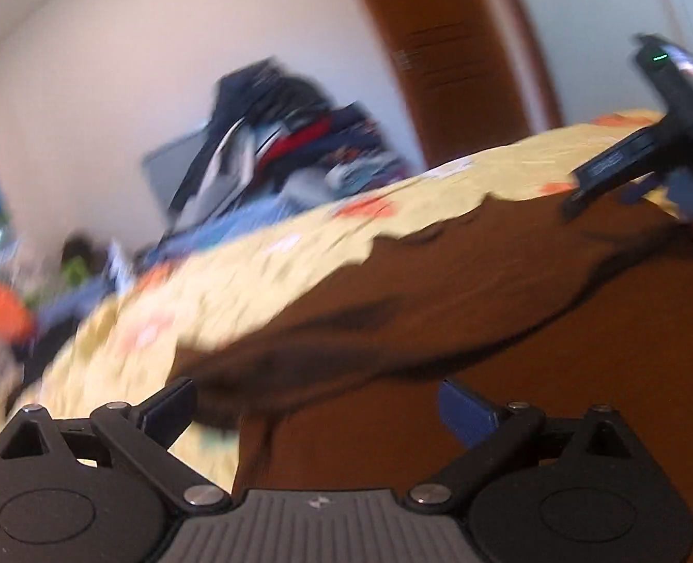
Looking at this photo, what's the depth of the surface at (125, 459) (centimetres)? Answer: Around 6.6 centimetres.
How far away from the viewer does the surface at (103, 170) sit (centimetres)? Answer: Around 228.9 centimetres.
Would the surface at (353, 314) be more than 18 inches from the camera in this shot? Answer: No.
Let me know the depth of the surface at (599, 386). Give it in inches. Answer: Around 7.0 inches.
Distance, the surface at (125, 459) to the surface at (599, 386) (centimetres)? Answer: Around 22.0 centimetres.
